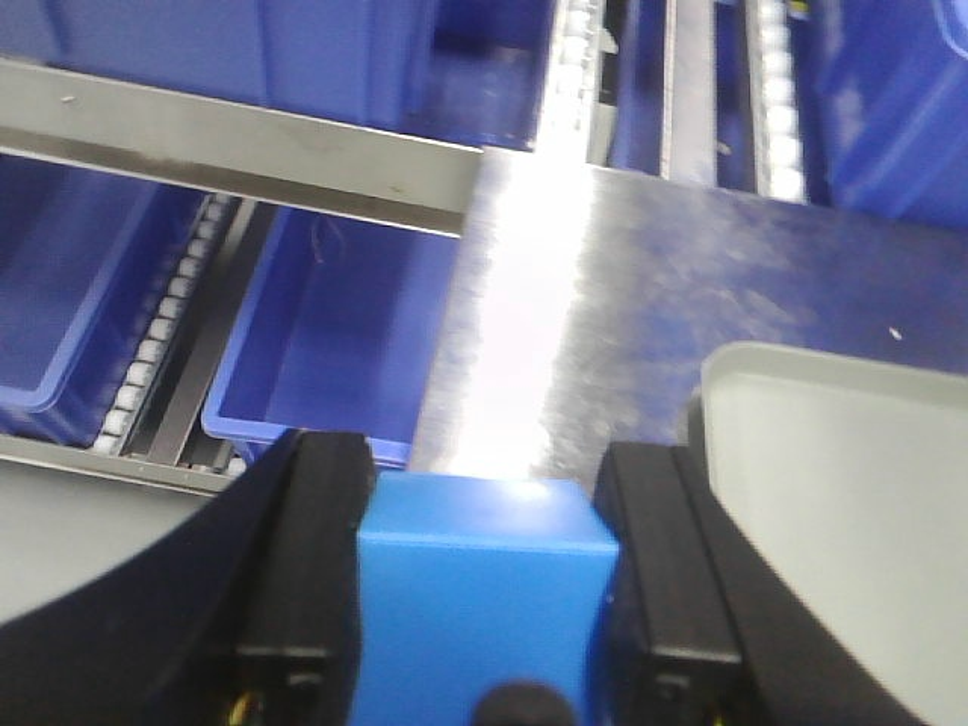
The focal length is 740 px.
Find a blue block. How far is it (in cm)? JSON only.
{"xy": [486, 573], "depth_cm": 9.1}
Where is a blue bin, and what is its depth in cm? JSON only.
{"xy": [335, 333], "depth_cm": 106.4}
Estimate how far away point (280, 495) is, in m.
0.098
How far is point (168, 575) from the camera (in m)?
0.076
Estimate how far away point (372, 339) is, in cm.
106.6
